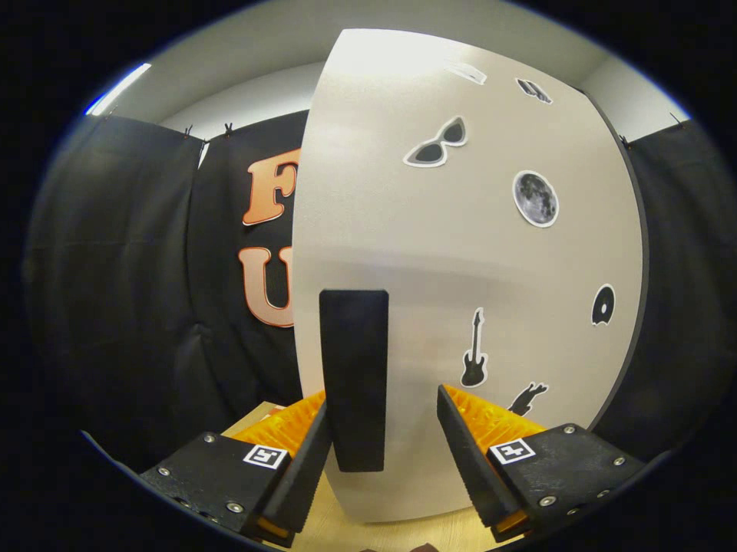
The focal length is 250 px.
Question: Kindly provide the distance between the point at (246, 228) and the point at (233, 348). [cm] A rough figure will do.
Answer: 50 cm.

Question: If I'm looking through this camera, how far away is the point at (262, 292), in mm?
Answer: 764 mm.

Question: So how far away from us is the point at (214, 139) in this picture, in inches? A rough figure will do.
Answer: 34 in.

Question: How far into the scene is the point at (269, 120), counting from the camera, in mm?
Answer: 801 mm.

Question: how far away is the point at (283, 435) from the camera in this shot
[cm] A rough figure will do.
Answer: 9 cm.

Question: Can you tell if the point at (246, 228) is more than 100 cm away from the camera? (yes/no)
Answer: No.

